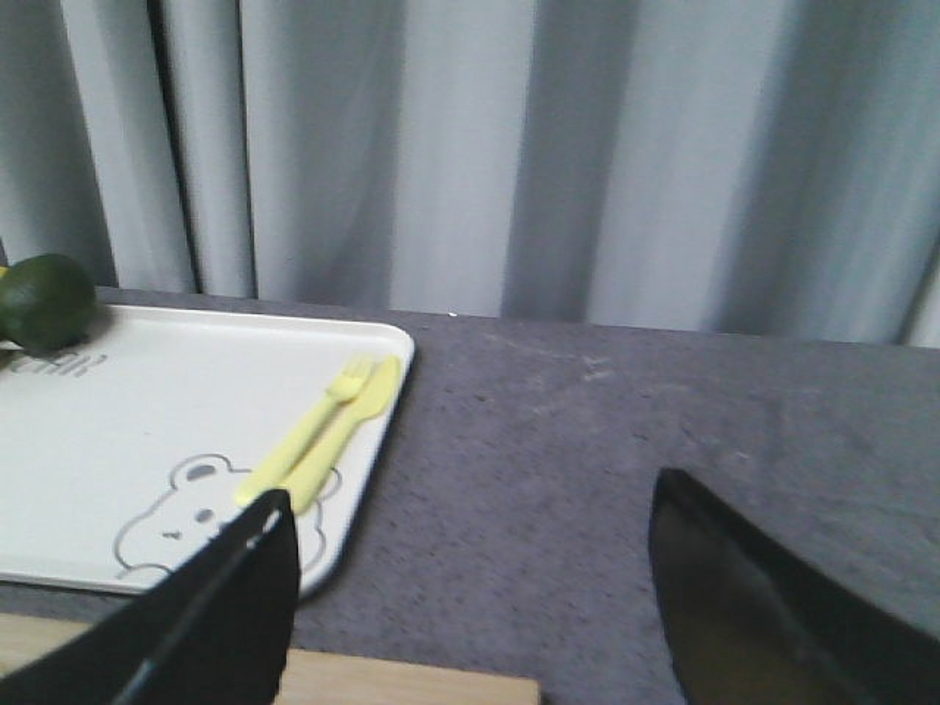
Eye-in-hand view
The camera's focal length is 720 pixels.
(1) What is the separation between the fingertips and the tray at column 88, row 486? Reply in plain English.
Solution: Distance is 39.6 centimeters.
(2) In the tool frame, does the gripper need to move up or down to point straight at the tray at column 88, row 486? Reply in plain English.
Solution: Move down.
